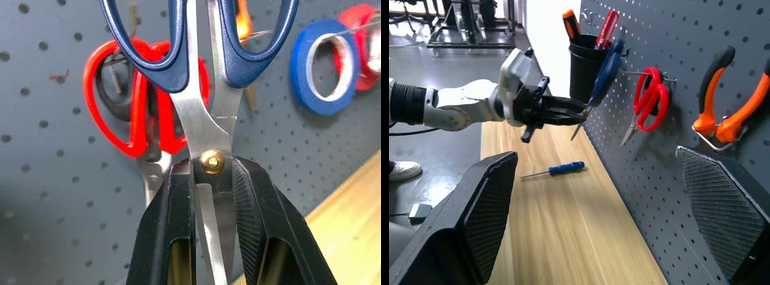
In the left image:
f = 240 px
Input: Is the red scissors at (124, 107) farther from the camera than point (308, 40), or is it the other way around?
Output: point (308, 40)
Input: Now find how far point (261, 180) is from the red scissors at (124, 107). Measure in cm. A rough figure will do.
Output: 13
Input: Camera-to-point (18, 125) range in cm? A rough figure will do.
Output: 17
Input: Determine whether point (261, 180) is located at a distance greater than 10 cm from the camera.
Output: Nope
Input: Which is more close to camera, point (368, 177) or point (185, 218)?
Output: point (185, 218)
Input: What's the depth of point (6, 65) in this frame in cm? A rough figure will do.
Output: 16
Input: Guess how far point (98, 182) is from the lens. Measure in cm. A rough figure will do.
Output: 20
Input: how far away is point (185, 218) from point (368, 177)
Measure in cm. A rough figure will do.
Output: 42
